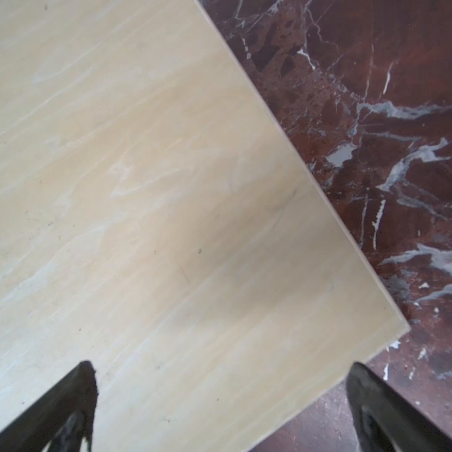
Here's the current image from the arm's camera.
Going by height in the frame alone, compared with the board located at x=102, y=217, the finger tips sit lower.
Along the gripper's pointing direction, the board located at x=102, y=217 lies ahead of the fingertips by 9.7 cm.
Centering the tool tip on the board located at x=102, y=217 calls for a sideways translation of 8.2 cm left.
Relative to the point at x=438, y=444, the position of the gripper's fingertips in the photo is higher.
